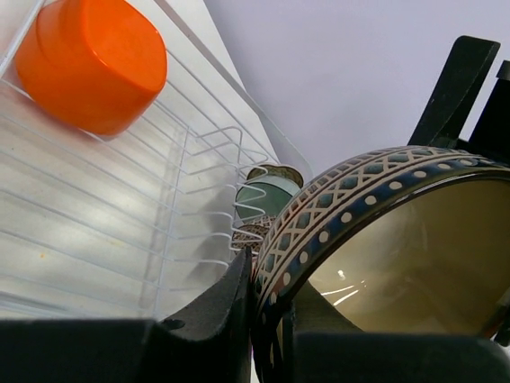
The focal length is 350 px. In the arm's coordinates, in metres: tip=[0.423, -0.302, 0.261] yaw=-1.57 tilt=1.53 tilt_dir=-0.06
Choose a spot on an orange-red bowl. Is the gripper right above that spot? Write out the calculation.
Orange-red bowl: pixel (94, 59)
Spot straight below the gripper: (272, 260)
Gap right in the image ≈ -0.063 m
Gap up in the image ≈ 0.187 m
Image right, in the arm's axes = (cos(yaw), sin(yaw)) = (cos(-1.57), sin(-1.57)) = (0.001, -1.000)
Image up, in the arm's axes = (-sin(yaw), cos(yaw)) = (1.000, 0.001)
Move = gap right · image right + gap up · image up = -0.063 · (0.001, -1.000) + 0.187 · (1.000, 0.001) = (0.187, 0.063) m
New position = tip + move = (0.423, -0.302) + (0.187, 0.063) = (0.610, -0.239) m
Length of the move = √(0.187² + 0.063²) = 0.197 m
Lined up (within 0.02 m)? 0.197 ≥ 0.02, so no
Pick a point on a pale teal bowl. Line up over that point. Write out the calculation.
Pale teal bowl: pixel (265, 194)
Spot straight below the gripper: (272, 260)
Gap right in the image ≈ 0.185 m
Gap up in the image ≈ 0.229 m
Image right, in the arm's axes = (cos(yaw), sin(yaw)) = (cos(-1.57), sin(-1.57)) = (0.001, -1.000)
Image up, in the arm's axes = (-sin(yaw), cos(yaw)) = (1.000, 0.001)
Move = gap right · image right + gap up · image up = 0.185 · (0.001, -1.000) + 0.229 · (1.000, 0.001) = (0.229, -0.185) m
New position = tip + move = (0.423, -0.302) + (0.229, -0.185) = (0.652, -0.487) m
Length of the move = √(0.229² + (-0.185)²) = 0.294 m
Lined up before the move (within 0.02 m)? 0.294 ≥ 0.02, so no
